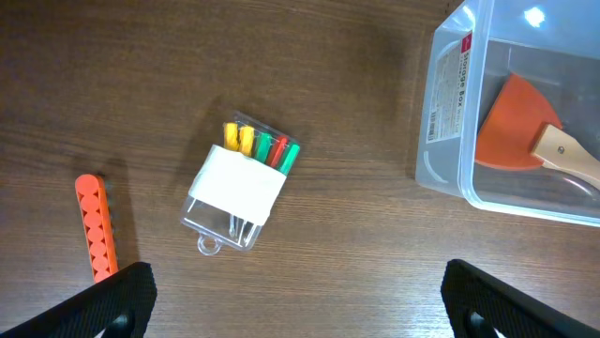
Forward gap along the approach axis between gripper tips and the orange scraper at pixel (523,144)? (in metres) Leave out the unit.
0.217
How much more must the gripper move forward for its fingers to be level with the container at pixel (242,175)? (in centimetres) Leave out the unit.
16.3
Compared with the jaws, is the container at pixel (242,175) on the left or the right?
left
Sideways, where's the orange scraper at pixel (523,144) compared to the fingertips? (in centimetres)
right: 22.7
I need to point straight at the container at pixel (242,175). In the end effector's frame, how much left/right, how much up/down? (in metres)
left: 0.050, down: 0.047
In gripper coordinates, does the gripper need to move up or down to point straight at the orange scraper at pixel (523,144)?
down
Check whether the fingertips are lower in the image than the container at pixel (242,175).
yes
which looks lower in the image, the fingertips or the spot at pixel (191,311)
the spot at pixel (191,311)
